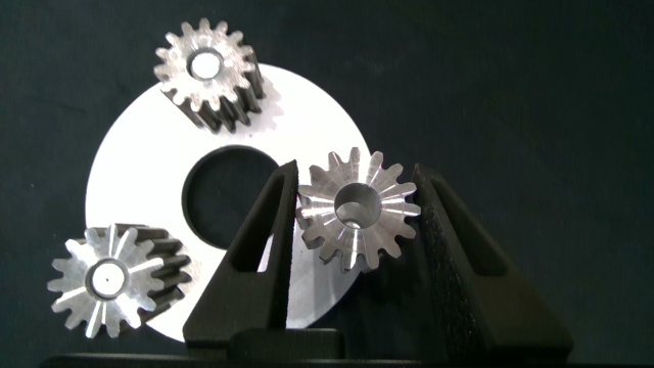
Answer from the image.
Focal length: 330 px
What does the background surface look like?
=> It is a plain, dark, nearly black surface.
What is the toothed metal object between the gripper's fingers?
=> It is a small silver gear with a round hole through its center.
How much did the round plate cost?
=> I can't tell its cost from the photo.
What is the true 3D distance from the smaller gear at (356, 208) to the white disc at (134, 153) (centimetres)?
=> They're about 11.2 cm apart.
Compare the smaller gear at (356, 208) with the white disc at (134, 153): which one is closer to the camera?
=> The closer one is the smaller gear.
